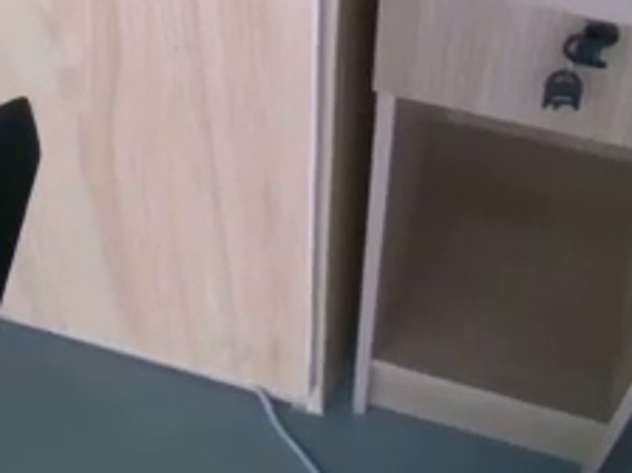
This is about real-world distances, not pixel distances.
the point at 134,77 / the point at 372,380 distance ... 50.7cm
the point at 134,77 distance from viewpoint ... 71.1cm
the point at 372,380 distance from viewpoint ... 107.7cm
